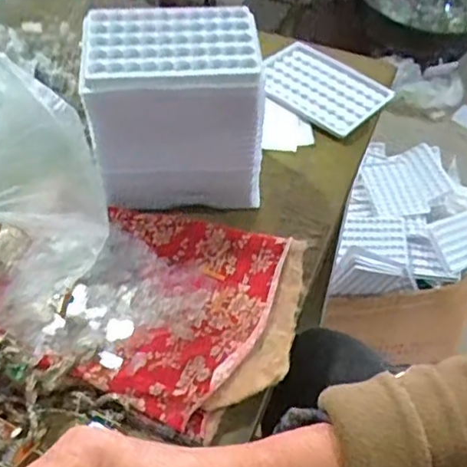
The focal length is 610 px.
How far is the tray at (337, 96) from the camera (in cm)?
62.1
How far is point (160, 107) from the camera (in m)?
0.442
